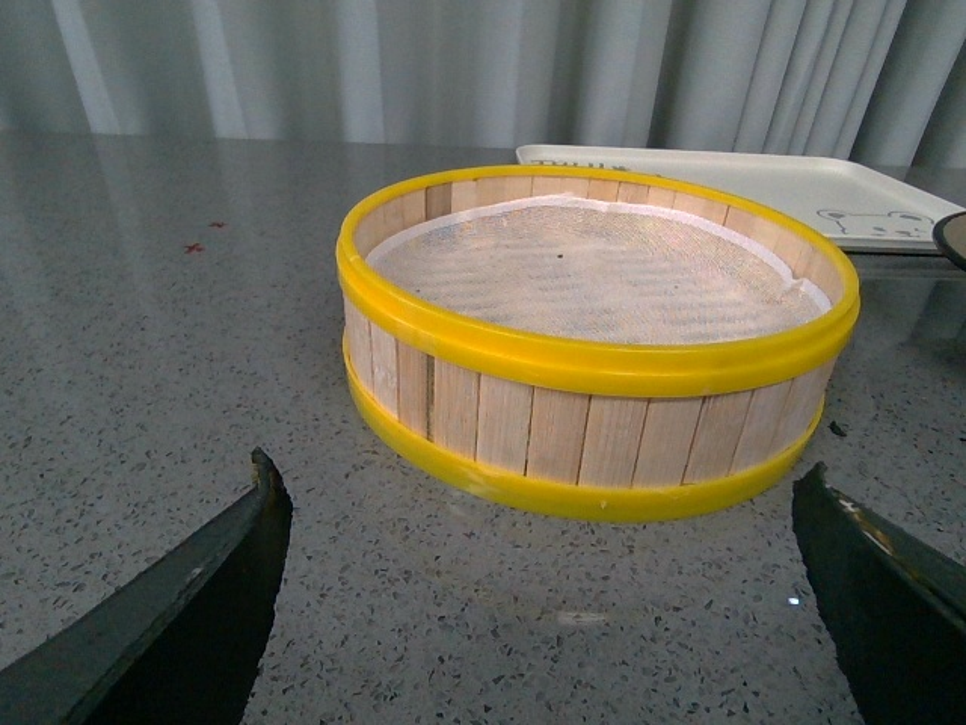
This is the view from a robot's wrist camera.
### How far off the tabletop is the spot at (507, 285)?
2.9 centimeters.

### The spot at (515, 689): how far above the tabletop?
0.0 centimeters.

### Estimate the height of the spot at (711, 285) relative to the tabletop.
2.9 centimeters.

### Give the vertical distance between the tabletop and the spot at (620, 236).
3.5 centimeters.

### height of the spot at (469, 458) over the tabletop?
1.6 centimeters.

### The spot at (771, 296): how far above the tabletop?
3.3 centimeters.

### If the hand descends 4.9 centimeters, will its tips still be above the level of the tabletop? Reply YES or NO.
YES.

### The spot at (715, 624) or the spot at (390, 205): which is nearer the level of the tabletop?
The spot at (715, 624).

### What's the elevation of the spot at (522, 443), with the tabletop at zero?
2.9 centimeters.

